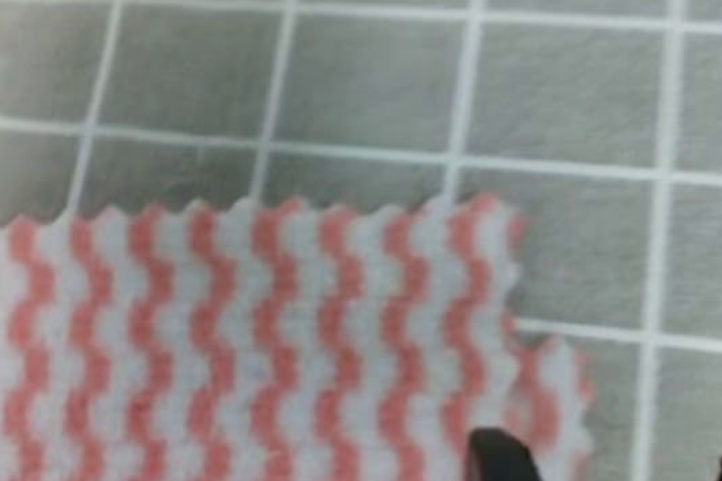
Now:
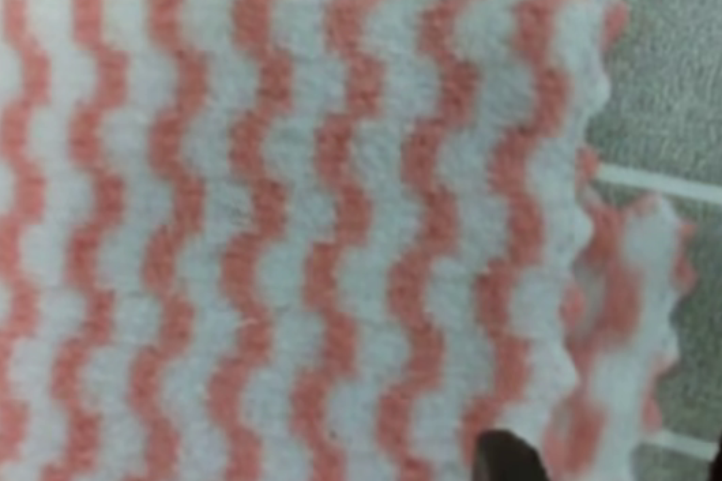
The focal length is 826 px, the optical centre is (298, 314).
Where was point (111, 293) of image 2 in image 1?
[163, 442]
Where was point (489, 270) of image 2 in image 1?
[451, 401]
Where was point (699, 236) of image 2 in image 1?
[589, 361]
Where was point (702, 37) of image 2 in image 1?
[565, 230]
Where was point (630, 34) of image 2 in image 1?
[517, 232]
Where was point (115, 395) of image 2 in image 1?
out of view
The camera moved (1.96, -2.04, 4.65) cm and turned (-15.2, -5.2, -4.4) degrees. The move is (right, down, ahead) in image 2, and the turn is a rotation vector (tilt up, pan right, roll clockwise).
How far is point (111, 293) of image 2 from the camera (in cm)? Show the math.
Same point in image 1: (163, 442)
Lens distortion: small
With the camera's turn undone = (163, 442) rotated by (15.2, 5.2, 4.4) degrees = (239, 214)
Parallax in x = 239 - 111 = 128 px
Pixels from centre = 239 - 298 = -59 px
Depth = (focal length · move right - pixels from centre · move ahead) / parallax = (826 · 1.96 - (-59) · 4.65) / 128 = (1618.96 - (-274.35)) / 128 = 1893.31 / 128 = 14.8 cm
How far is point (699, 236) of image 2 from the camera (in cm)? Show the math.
Same point in image 1: (589, 361)
Lens distortion: small
With the camera's turn undone = (589, 361) rotated by (15.2, 5.2, 4.4) degrees = (686, 164)
Parallax in y = 164 - 236 = -72 px
Pixels from centre = 164 - 314 = -150 px
Depth = (focal length · move down - pixels from centre · move ahead) / parallax = (826 · (-2.04) - (-150) · 4.65) / (-72) = (-1685.04 - (-697.5)) / (-72) = -987.54 / (-72) = 13.7 cm
